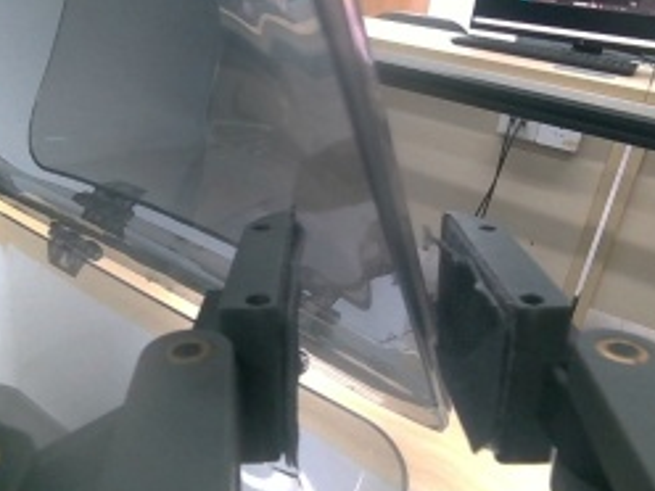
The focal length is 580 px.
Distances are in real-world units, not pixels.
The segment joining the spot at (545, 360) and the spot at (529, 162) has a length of 126 cm.
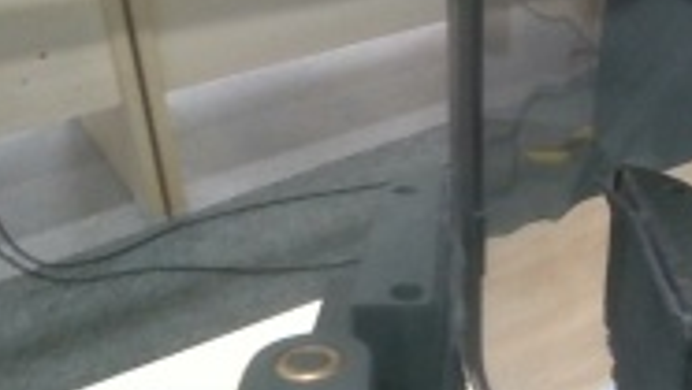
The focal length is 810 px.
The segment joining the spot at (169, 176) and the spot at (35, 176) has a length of 32 cm.
